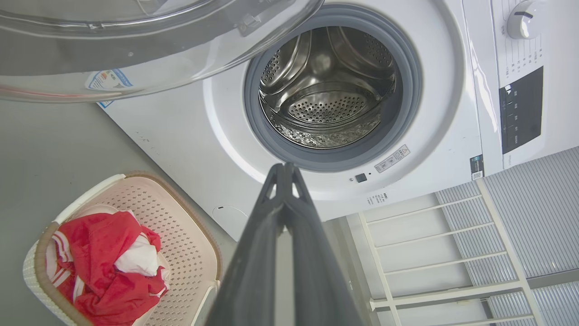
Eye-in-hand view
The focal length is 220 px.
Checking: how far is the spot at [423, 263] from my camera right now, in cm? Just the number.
177.3
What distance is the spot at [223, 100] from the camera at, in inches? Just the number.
18.5
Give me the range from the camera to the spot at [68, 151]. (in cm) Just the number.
43.9
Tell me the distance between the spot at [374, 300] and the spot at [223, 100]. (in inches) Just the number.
85.6
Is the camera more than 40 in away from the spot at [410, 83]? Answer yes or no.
No.
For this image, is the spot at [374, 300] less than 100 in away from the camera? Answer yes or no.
Yes.
